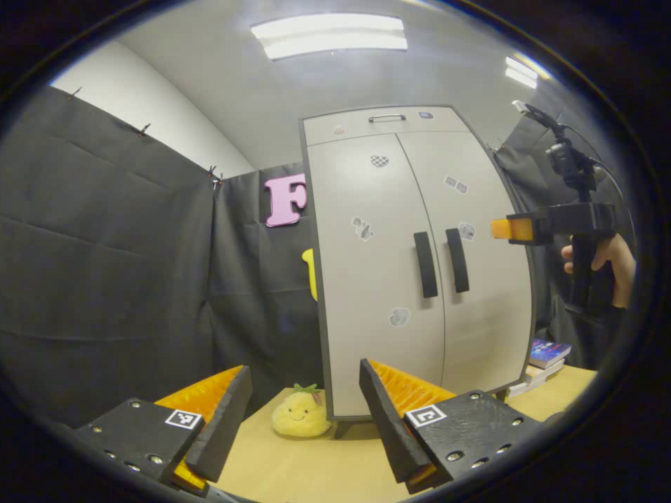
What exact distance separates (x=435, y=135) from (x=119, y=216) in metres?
1.16

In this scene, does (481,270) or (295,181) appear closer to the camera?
(481,270)

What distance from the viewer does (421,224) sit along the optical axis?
49.4 cm

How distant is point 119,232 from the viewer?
21.56 inches

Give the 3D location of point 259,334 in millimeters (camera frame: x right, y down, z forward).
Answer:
(-372, 484, 1011)

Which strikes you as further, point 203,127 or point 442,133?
point 203,127

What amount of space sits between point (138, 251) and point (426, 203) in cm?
101.9

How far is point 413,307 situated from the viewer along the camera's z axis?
1.501 feet

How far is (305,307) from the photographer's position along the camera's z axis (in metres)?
1.04

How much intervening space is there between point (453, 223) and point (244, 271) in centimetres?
98.1

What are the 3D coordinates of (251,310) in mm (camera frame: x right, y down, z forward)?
(-415, 342, 1035)

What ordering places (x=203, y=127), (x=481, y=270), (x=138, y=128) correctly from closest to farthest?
(x=481, y=270)
(x=138, y=128)
(x=203, y=127)

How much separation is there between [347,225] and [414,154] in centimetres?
30.1

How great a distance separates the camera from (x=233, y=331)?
100.1 cm

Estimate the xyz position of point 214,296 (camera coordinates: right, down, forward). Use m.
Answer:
(-0.637, 0.275, 1.037)

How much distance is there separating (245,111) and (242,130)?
13.09 inches

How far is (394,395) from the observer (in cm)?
9.6

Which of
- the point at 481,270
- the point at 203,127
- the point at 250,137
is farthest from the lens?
the point at 250,137

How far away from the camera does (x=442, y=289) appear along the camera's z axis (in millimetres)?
451

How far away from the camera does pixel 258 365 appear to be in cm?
97.3

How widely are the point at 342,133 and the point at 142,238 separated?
0.89m

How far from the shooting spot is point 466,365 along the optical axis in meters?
0.39
